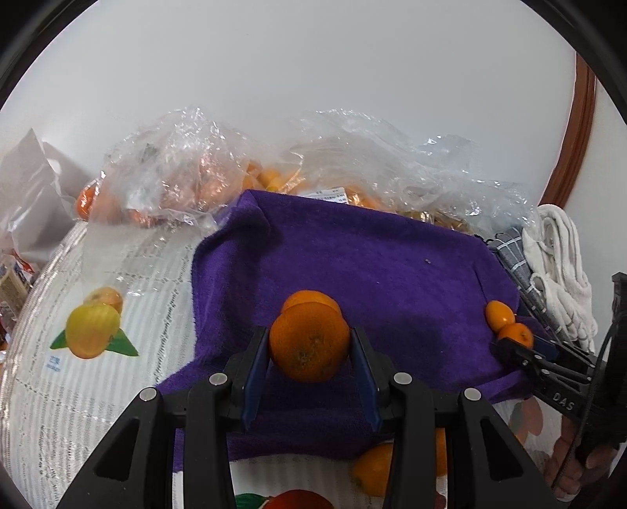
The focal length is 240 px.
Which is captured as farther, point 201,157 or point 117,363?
point 201,157

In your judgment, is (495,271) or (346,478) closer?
(346,478)

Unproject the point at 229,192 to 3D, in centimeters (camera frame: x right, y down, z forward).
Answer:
(-7.7, -7.6, 21.2)

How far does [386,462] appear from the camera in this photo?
8.8cm

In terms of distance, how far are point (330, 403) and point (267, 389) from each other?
38 millimetres

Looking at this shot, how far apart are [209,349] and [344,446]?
0.084 metres

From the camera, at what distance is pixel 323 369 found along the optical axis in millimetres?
101

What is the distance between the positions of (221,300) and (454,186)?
32.6 cm

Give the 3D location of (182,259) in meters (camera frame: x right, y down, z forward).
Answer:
(-0.113, -0.012, 0.193)

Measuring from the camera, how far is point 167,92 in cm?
22.1

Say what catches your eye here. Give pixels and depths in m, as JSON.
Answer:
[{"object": "orange", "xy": [310, 342], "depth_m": 0.101}]

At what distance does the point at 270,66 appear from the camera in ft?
0.743

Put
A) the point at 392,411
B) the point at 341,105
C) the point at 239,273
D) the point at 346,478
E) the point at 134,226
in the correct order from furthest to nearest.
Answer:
the point at 341,105 > the point at 134,226 > the point at 239,273 > the point at 346,478 > the point at 392,411

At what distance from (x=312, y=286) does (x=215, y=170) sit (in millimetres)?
152

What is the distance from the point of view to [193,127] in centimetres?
19.9

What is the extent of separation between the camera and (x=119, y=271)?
0.163m

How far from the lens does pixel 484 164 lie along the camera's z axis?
0.342m

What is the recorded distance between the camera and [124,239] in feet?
0.621
